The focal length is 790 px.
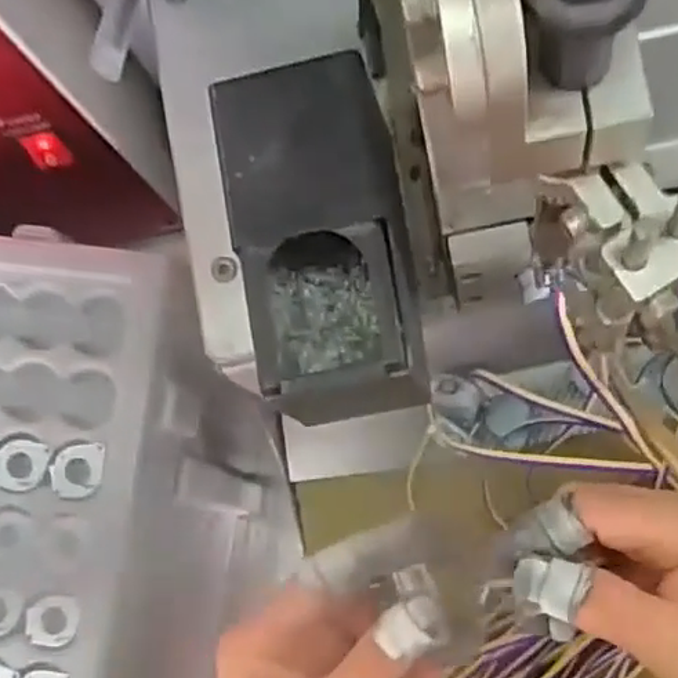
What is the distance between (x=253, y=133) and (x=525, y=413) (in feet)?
0.649

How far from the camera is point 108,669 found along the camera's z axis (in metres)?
0.361

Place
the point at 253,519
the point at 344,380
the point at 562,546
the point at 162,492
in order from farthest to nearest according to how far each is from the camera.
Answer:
the point at 253,519
the point at 162,492
the point at 344,380
the point at 562,546

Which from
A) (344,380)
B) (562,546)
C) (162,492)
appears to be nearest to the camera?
(562,546)

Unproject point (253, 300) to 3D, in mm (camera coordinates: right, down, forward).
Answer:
(-28, -10, 295)

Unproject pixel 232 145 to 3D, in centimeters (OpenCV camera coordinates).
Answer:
(-3.4, -6.1, 30.2)

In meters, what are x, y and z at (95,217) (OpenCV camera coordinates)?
(-0.167, -0.075, 0.622)

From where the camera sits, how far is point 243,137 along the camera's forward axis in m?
0.299

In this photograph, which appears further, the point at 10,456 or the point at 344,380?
the point at 10,456

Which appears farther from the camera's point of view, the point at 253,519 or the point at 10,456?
the point at 253,519

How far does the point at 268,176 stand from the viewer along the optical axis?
0.967ft

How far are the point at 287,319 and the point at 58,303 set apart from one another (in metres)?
0.159

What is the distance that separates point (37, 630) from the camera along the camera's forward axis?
1.235 feet

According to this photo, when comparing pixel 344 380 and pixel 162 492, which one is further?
pixel 162 492

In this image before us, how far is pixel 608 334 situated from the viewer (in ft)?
0.721

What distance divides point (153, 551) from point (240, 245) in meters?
0.174

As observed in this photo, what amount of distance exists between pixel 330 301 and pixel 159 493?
13.3 cm

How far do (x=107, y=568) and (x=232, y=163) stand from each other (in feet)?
0.635

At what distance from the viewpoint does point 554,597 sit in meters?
0.228

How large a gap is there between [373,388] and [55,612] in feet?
0.692

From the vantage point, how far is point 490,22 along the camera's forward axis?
145 millimetres

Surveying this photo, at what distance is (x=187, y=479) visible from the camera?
1.350ft

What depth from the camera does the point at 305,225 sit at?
28.9cm
